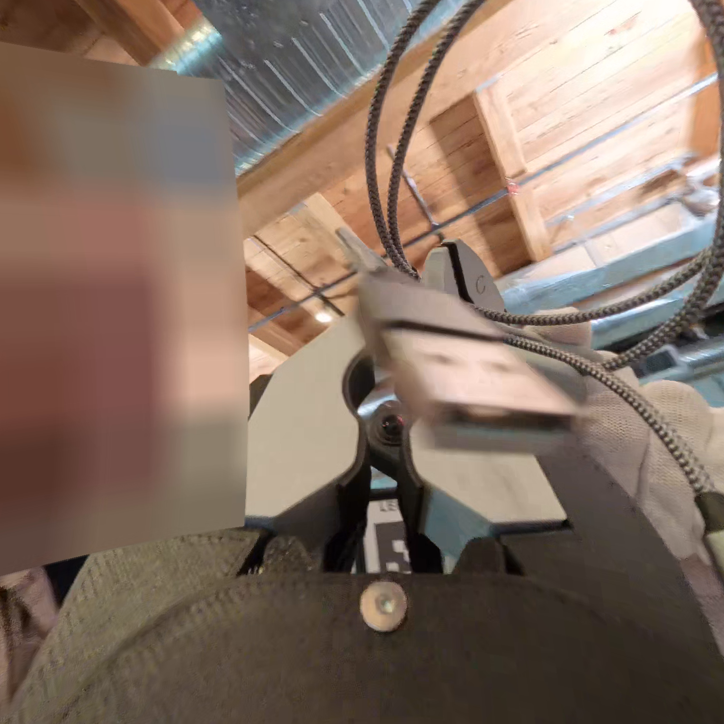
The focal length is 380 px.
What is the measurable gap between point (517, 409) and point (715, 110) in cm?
340.4

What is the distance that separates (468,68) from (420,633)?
2090mm

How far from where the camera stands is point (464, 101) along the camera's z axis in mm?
2202

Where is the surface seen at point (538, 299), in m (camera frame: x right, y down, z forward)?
(1.394, -0.497, 2.903)

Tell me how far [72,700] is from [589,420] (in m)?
0.142

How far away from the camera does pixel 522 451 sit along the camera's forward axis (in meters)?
0.074

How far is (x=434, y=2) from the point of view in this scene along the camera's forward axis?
9.4cm

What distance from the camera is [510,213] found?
2.944m

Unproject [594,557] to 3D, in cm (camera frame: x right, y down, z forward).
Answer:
(3.6, 3.0, 5.9)

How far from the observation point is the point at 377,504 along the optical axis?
0.825 metres

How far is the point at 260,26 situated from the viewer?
1200 mm

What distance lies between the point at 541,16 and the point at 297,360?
82.55 inches

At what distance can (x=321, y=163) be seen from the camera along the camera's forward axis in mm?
1902

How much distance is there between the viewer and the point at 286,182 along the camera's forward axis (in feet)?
6.483

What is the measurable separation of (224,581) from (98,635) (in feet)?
0.052

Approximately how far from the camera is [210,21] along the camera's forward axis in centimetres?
117.9

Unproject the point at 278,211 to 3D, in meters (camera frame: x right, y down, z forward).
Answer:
(-0.458, -0.848, 2.118)

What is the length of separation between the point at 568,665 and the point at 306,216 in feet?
8.660
